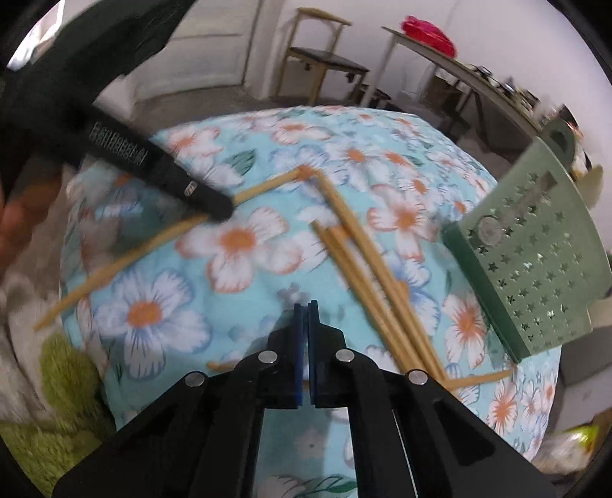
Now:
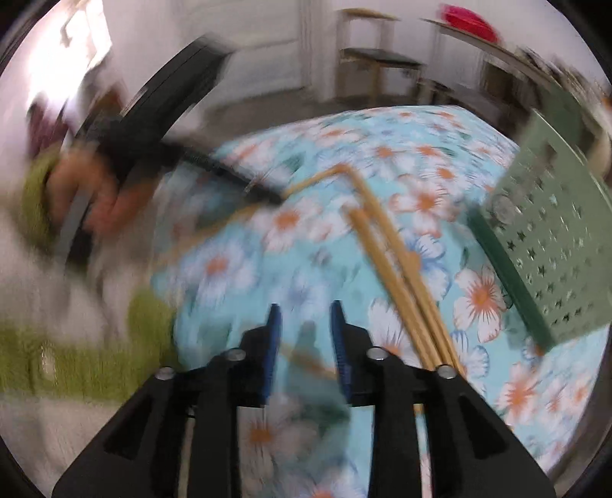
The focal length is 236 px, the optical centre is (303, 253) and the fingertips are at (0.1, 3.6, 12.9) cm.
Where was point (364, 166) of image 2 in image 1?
[333, 170]
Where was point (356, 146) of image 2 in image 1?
[322, 145]
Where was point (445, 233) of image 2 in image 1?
[428, 256]
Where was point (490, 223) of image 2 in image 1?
[471, 244]
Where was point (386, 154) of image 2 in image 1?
[357, 158]
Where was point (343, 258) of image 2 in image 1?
[325, 295]
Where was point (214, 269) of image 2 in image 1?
[144, 314]
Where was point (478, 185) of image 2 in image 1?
[448, 199]
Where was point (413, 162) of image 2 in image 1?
[387, 170]
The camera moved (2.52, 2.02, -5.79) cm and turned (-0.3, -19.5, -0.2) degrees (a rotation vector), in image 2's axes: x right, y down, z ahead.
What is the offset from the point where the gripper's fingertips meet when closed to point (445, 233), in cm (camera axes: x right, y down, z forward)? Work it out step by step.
In image 1: (428, 256)
Lens distortion: significant, but it mostly cancels in the depth
Corrected for the turn = (428, 256) rotated by (0.3, 19.5, 0.2) degrees = (560, 256)
Parallax in x = 560 - 445 = 115 px
Pixels from centre = 560 - 303 = 257 px
Depth = (focal length * move right - pixels from centre * move ahead) / parallax = (236 * 2.52 - 257 * (-5.79)) / 115 = (594.72 - (-1488.03)) / 115 = 2082.75 / 115 = 18.1 cm
Right of the camera ~ 12.6 cm
Down from the camera ~ -1.7 cm
Offset = (right, down, depth) - fingertips = (12.6, -1.7, 18.1) - (0.1, 3.6, 12.9) = (12.5, -5.3, 5.2) cm
Between the fingers? no
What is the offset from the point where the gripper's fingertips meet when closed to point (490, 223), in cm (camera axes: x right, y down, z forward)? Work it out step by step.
In image 1: (471, 244)
Lens distortion: significant, but it mostly cancels in the depth
Corrected for the turn = (471, 244) rotated by (0.3, 19.5, 0.2) degrees = (640, 240)
Parallax in x = 640 - 490 = 150 px
Pixels from centre = 640 - 303 = 337 px
Depth = (focal length * move right - pixels from centre * move ahead) / parallax = (236 * 2.52 - 337 * (-5.79)) / 150 = (594.72 - (-1951.23)) / 150 = 2545.95 / 150 = 17.0 cm
Right of the camera ~ 17.8 cm
Down from the camera ~ -2.9 cm
Offset = (right, down, depth) - fingertips = (17.8, -2.9, 17.0) - (0.1, 3.6, 12.9) = (17.7, -6.5, 4.1) cm
Between the fingers? no
